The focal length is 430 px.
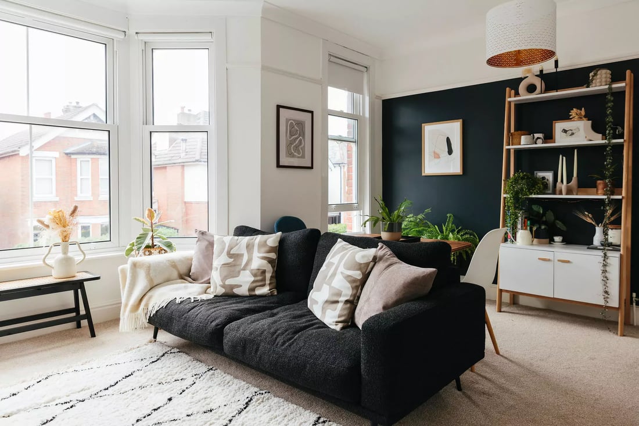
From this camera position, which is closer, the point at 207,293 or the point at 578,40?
the point at 207,293

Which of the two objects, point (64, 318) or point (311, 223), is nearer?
point (64, 318)

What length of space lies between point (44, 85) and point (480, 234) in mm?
4415

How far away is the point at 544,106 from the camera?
4.20 metres

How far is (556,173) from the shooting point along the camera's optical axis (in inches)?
162

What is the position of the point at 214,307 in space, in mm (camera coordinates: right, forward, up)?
(-674, 2748, -608)

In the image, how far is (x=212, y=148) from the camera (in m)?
4.12

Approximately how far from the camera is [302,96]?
14.5ft

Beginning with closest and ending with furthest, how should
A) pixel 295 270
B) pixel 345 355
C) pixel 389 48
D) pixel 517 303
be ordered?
pixel 345 355 < pixel 295 270 < pixel 517 303 < pixel 389 48

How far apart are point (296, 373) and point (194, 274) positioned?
1557 mm

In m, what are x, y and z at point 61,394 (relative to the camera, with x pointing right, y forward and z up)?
(-1.44, 2.38, -1.01)

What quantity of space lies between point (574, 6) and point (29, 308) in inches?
212

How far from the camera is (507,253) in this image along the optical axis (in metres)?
4.06

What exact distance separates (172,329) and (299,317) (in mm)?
910

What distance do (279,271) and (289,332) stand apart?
0.91 m

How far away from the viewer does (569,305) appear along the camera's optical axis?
13.4 feet

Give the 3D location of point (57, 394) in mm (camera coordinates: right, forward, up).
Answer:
(-1461, 2383, -1013)

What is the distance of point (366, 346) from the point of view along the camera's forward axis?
5.99ft

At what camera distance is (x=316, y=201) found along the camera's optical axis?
15.1 ft

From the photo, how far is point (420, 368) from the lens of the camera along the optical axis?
1.94 m

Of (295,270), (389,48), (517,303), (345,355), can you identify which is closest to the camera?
(345,355)

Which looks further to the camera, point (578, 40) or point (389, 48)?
point (389, 48)

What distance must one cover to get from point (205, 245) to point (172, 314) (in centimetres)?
70
